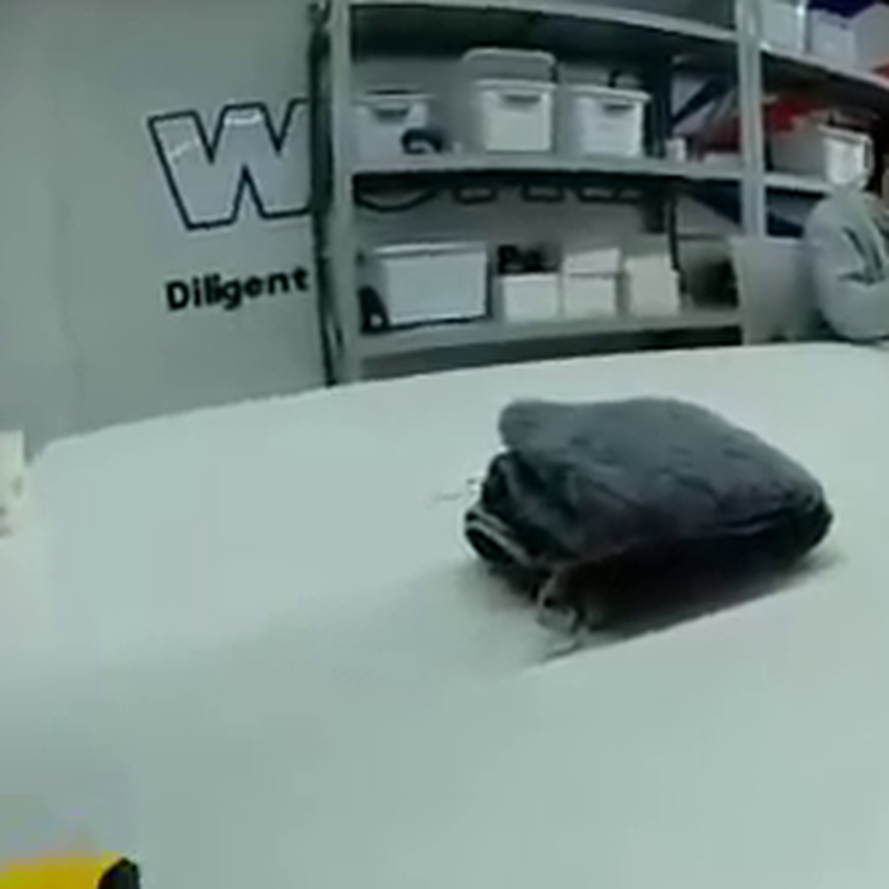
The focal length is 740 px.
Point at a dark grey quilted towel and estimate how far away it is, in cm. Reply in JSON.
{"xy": [631, 505], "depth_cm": 35.7}
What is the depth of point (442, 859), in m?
0.23
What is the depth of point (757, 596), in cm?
39.5
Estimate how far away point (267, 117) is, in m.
2.21
